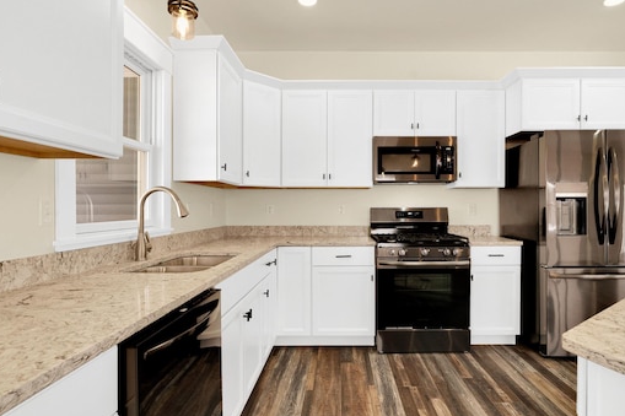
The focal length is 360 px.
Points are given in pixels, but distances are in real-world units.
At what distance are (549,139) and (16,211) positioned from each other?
10.5 feet

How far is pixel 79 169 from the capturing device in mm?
1834

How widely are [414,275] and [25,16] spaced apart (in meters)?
2.65

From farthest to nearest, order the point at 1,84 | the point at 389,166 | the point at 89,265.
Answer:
the point at 389,166 > the point at 89,265 > the point at 1,84

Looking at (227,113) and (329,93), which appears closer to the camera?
(227,113)

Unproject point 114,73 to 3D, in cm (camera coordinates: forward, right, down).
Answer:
(133, -70, -48)

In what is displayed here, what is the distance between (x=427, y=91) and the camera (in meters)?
3.21

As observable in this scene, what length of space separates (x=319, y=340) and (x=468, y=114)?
2.41 meters

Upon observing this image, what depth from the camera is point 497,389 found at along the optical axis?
2226mm

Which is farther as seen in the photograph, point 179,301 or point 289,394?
point 289,394

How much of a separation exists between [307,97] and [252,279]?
1.83m

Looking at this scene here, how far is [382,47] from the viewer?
11.4ft

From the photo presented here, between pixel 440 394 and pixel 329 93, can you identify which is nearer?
pixel 440 394

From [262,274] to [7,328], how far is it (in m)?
1.60

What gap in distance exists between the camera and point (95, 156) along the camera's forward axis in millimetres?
1354

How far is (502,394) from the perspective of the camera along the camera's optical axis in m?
2.17

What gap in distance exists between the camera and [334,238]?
3.32m

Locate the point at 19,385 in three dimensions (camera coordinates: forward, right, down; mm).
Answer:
(625, -480, 293)

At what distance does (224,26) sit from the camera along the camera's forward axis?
3184 millimetres

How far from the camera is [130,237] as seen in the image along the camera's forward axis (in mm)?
2014

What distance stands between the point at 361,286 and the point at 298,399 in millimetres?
1044

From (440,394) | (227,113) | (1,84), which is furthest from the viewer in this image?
(227,113)

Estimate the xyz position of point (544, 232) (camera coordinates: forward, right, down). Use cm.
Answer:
(268, 183, 19)
